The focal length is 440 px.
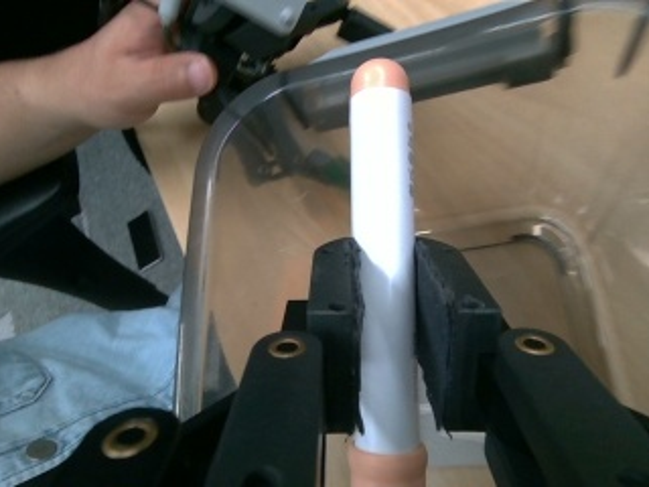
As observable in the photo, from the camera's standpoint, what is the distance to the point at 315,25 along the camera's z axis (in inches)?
10.04

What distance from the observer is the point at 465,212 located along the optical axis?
25.5cm

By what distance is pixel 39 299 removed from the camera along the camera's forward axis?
3.849ft

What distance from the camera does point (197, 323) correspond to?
0.146m

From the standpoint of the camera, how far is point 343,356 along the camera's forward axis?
7.3cm

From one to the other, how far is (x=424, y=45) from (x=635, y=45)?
2.54 inches

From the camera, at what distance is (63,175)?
342 mm

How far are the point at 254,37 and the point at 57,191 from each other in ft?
0.696

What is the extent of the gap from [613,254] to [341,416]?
0.206m

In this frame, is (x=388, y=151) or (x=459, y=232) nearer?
(x=388, y=151)

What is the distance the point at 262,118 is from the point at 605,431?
15.2 cm

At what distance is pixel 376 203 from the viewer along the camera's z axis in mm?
93

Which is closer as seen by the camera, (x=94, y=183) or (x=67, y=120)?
(x=67, y=120)

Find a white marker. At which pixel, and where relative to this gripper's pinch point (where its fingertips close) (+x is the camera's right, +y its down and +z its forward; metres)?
(384,234), offset (-0.002, -0.008, -0.020)

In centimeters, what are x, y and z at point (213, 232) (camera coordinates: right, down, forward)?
(-3.9, -0.4, 15.9)

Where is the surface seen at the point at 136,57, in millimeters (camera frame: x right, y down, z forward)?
(-102, -102, 245)

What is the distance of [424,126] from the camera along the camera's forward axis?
0.282 meters
